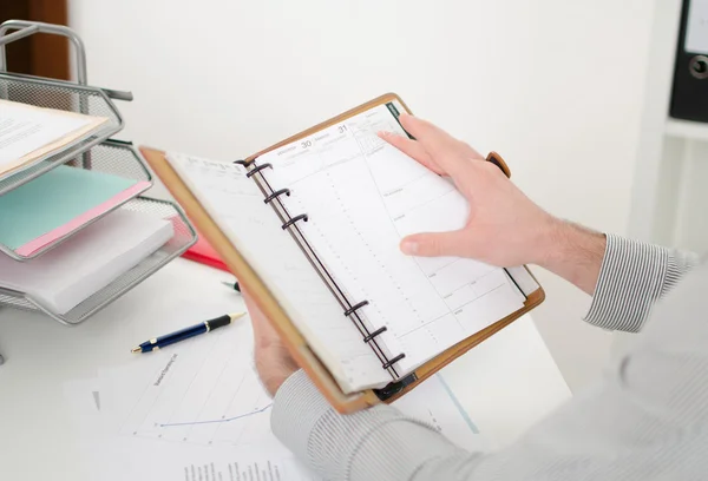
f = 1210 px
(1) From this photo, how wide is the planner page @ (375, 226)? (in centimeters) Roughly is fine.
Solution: 13 centimeters
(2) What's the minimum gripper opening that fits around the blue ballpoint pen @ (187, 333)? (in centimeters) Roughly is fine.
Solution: 1 centimeter
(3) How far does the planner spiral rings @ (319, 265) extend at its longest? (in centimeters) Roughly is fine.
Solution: 22 centimeters
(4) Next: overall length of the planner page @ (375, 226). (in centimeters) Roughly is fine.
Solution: 22 centimeters
